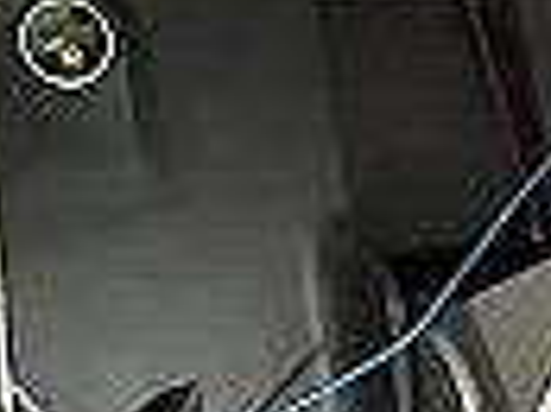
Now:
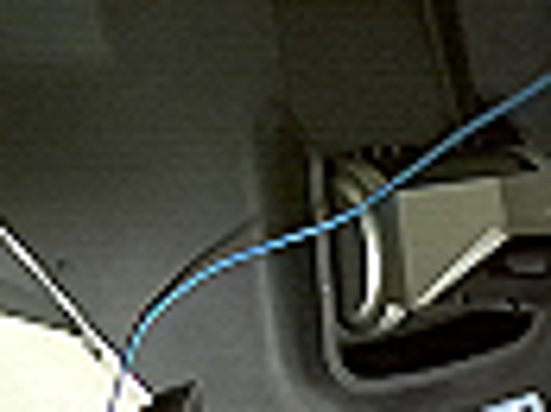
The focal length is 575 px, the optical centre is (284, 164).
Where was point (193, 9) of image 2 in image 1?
[242, 112]
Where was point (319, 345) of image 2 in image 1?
out of view
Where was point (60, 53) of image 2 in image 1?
[91, 178]
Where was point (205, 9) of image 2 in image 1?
[256, 111]
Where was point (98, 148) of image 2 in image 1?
[139, 290]
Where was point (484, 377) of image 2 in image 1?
out of view
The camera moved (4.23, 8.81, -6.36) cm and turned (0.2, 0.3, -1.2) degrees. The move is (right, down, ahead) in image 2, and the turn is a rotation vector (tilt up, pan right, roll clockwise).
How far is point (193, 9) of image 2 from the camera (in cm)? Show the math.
Same point in image 1: (242, 112)
Lens distortion: small
With the camera's turn undone = (242, 112) rotated by (-0.2, -0.3, 1.2) degrees = (240, 113)
Parallax in y = 113 - 9 = 104 px
Pixels from centre = 113 - 164 = -51 px
Depth = (focal length * move down - pixels from centre * move ahead) / parallax = (575 * 8.81 - (-51) * (-6.36)) / 104 = (5065.75 - 324.36) / 104 = 4741.39 / 104 = 45.6 cm
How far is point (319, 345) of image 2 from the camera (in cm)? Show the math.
Same point in image 1: out of view, so can't triangulate
Depth by eye ~ 42.6 cm
